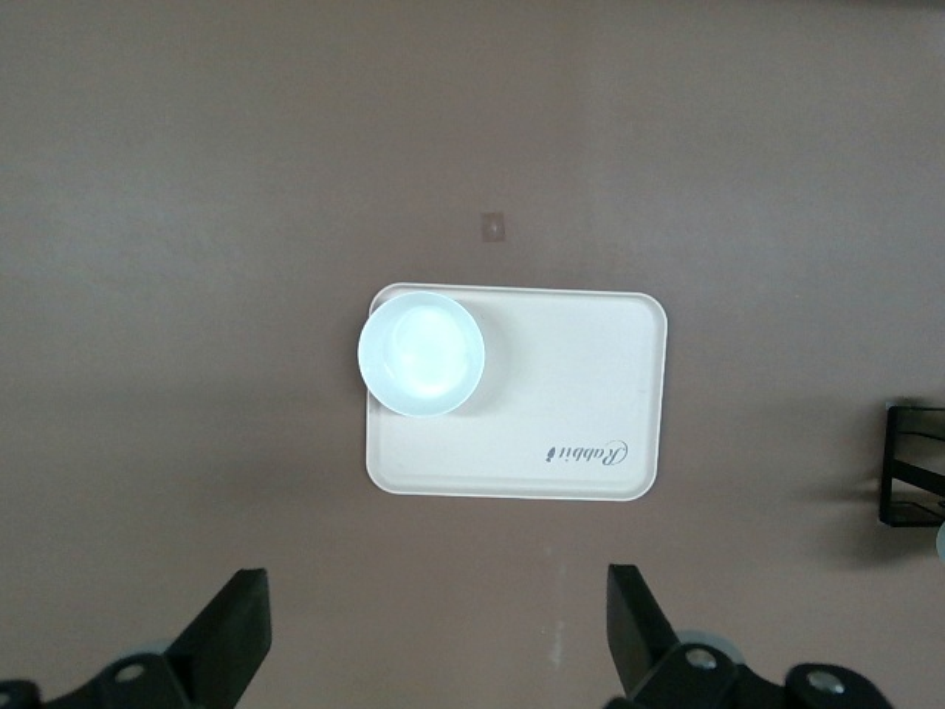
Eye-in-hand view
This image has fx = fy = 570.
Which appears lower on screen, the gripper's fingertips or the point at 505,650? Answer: The point at 505,650 is lower in the frame.
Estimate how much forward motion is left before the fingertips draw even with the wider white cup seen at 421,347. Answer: The wider white cup seen at 421,347: 415 mm.
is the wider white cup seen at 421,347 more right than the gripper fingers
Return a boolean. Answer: False
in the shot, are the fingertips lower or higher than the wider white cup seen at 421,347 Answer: The fingertips are lower in the shot.
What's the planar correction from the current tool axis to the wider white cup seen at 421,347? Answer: The gripper should go 46 mm to the left and 39 mm up.
